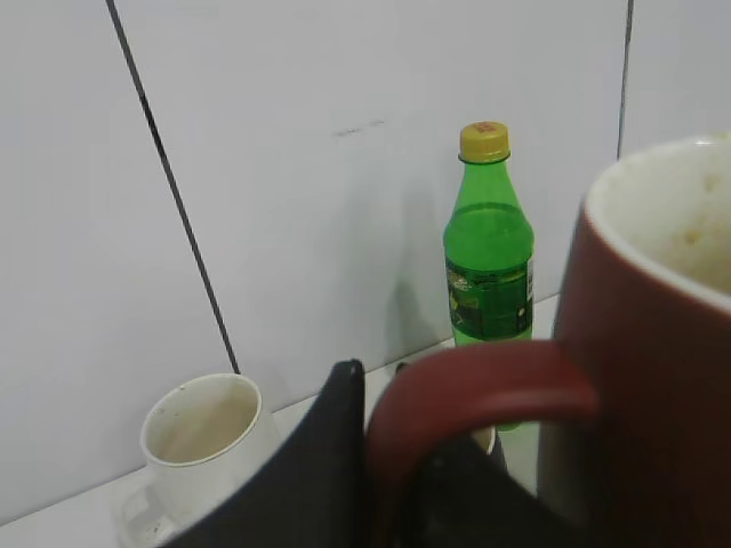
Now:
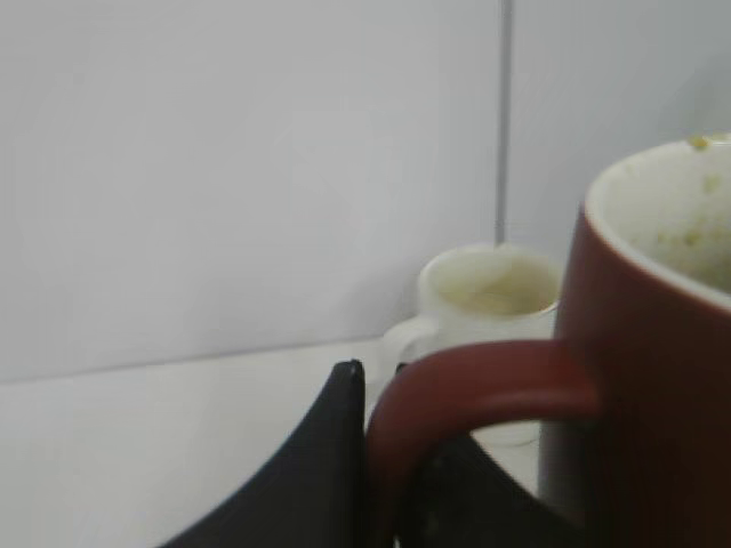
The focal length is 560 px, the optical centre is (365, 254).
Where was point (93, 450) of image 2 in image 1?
out of view
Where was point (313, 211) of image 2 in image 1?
[49, 361]
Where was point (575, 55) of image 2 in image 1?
[255, 185]
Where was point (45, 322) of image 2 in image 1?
out of view
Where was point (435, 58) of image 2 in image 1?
[128, 213]
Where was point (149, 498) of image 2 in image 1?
out of view
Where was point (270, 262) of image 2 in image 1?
[18, 415]
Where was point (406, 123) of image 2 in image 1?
[118, 269]
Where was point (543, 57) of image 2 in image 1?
[228, 192]
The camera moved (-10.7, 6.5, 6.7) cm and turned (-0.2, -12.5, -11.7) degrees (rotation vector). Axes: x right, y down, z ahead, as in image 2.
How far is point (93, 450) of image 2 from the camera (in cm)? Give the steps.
Match in image 1: out of view, so can't triangulate
Estimated depth: about 35.5 cm
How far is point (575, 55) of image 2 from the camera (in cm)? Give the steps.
Match in image 1: (255, 185)
Lens distortion: small
Without the rotation = (255, 185) rotated by (0.2, 12.5, 11.7) degrees = (394, 176)
Disparity in x = 394 - 575 = -181 px
Pixels from centre = 394 - 365 = 29 px
Depth = (focal length * move right - pixels from centre * move ahead) / disparity = (560 * (-10.7) - 29 * 6.7) / (-181) = (-5992 - 194.3) / (-181) = -6186.3 / (-181) = 34.2 cm
